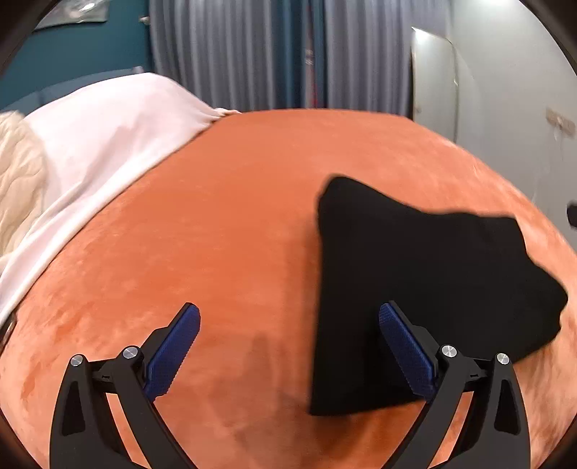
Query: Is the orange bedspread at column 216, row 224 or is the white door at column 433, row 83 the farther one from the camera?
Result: The white door.
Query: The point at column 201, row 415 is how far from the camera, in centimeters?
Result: ~11.9 centimeters.
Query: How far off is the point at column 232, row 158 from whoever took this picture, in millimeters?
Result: ~522 millimeters.
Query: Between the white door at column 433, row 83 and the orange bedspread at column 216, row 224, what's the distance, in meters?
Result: ~2.667 meters.
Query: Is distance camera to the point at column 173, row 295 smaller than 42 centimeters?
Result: Yes.
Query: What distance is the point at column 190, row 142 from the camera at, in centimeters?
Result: ~73.7 centimeters.
